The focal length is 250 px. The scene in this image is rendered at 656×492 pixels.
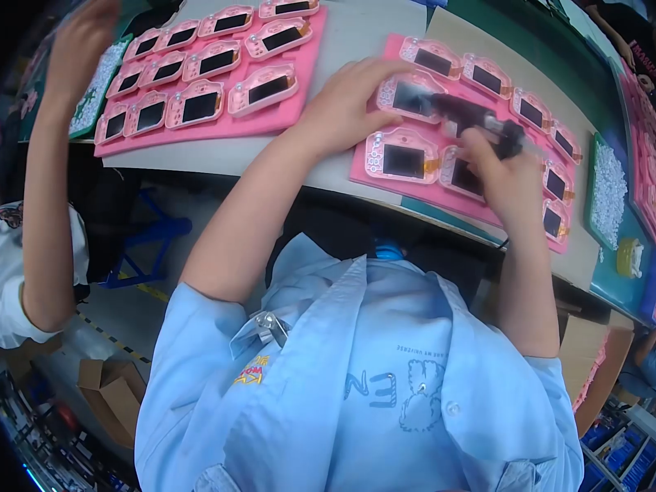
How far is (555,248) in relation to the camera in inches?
10.62

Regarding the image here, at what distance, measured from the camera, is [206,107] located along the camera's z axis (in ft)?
0.825

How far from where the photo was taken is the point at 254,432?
4.36 inches

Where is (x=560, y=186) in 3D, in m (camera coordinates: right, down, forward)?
(0.360, -0.102, 0.260)

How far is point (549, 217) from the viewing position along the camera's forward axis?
0.869ft

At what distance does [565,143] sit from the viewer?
0.251m

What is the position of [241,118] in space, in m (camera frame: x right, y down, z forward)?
(-0.104, -0.150, 0.258)

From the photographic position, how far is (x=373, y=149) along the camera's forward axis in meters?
0.258

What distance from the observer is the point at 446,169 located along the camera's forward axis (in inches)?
10.22

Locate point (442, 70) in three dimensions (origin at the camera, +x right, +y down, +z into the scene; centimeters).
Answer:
(14.0, -23.0, 24.1)

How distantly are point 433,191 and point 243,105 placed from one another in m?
0.243

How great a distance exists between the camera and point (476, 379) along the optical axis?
0.146 meters

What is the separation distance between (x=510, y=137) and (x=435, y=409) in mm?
226

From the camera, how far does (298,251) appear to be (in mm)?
438
